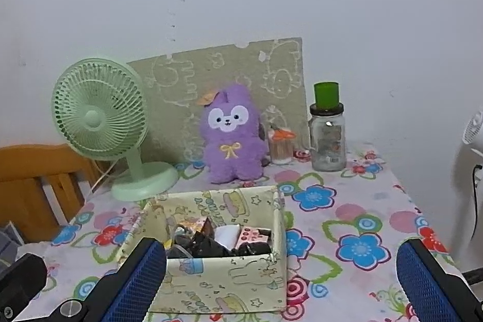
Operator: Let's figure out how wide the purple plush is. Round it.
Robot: 13 cm
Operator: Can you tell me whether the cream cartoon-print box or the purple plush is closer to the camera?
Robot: the cream cartoon-print box
